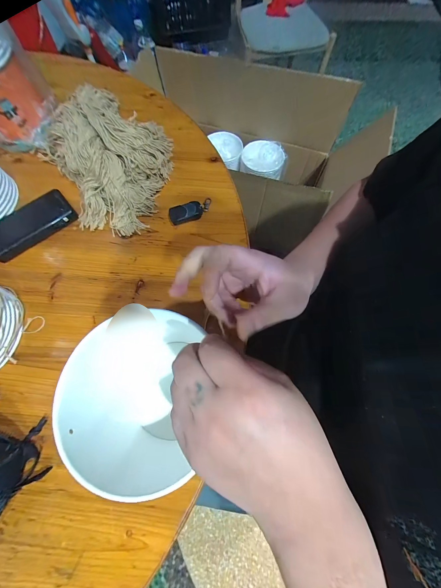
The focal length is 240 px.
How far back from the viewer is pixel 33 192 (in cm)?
49.0

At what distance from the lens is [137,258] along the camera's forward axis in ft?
1.391

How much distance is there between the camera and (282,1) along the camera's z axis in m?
1.078

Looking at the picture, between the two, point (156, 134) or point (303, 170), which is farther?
point (303, 170)

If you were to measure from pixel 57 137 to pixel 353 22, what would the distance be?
81.63 inches

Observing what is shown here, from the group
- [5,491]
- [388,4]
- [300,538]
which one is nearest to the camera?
[300,538]

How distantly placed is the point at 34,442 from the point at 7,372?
112mm

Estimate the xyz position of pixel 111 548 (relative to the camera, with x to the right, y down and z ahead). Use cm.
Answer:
(-13.3, 30.9, 28.6)

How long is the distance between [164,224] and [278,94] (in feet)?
3.207

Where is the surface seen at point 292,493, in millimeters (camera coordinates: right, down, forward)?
(45, 125, 147)

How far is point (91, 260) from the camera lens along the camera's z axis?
1.380 feet

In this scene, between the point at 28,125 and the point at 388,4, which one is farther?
the point at 388,4

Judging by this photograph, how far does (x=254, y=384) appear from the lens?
157 millimetres

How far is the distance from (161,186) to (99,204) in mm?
122

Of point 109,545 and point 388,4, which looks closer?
point 109,545

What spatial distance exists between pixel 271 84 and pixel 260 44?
1.706 feet

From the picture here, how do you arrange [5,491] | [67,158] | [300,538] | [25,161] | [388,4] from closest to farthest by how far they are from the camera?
1. [300,538]
2. [5,491]
3. [67,158]
4. [25,161]
5. [388,4]

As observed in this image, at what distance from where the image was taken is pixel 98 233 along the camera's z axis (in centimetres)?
43.7

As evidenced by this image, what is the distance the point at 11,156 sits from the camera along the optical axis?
495mm

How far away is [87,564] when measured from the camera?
0.919 ft

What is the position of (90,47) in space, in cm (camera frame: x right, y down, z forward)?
(-67.2, -127.6, 122.1)

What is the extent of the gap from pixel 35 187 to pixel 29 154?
0.075m

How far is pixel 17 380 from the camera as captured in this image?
35.2cm
